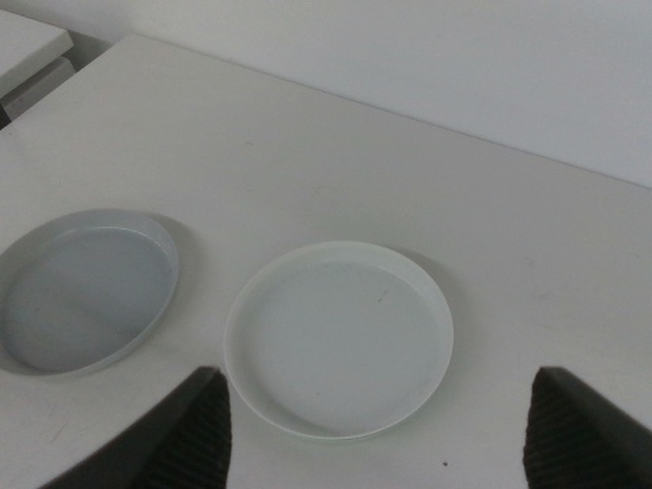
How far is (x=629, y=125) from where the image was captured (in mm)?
566

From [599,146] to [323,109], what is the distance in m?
0.297

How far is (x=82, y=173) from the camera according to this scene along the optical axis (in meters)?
0.683

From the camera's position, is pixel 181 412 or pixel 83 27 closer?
pixel 181 412

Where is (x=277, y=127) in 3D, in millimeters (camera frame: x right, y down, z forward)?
(-54, -132, 691)

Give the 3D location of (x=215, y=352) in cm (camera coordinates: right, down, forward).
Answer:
(-9.4, 9.1, 52.5)

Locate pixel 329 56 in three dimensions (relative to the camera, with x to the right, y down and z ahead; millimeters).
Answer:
(4, -211, 690)

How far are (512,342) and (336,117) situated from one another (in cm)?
32.6

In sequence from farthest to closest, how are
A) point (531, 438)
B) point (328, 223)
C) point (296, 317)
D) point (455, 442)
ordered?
point (328, 223) → point (296, 317) → point (455, 442) → point (531, 438)

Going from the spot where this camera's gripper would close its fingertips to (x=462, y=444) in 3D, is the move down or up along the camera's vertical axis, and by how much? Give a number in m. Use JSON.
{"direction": "down", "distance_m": 0.118}

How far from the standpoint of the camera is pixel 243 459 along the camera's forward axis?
0.467 metres

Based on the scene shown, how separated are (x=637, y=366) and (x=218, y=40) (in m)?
0.596

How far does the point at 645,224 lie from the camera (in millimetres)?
561

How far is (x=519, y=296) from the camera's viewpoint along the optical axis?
52.8 centimetres

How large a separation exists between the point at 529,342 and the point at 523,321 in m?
0.021

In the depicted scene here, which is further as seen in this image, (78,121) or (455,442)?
(78,121)

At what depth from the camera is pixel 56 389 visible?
0.520 m

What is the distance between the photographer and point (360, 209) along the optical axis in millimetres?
598

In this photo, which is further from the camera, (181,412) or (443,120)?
(443,120)

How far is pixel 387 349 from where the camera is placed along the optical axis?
0.506m

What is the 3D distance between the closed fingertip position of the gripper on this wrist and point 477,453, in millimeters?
368

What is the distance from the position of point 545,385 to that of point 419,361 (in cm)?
39.7

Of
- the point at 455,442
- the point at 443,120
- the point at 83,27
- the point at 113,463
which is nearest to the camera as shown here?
the point at 113,463

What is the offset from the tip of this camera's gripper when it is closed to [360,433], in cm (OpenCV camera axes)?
(1.5, 11.1, 34.4)

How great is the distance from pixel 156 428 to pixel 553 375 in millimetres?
67

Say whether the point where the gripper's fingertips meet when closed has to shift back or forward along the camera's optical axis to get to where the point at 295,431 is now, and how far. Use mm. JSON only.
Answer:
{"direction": "forward", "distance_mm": 338}

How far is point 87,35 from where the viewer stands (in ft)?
3.015
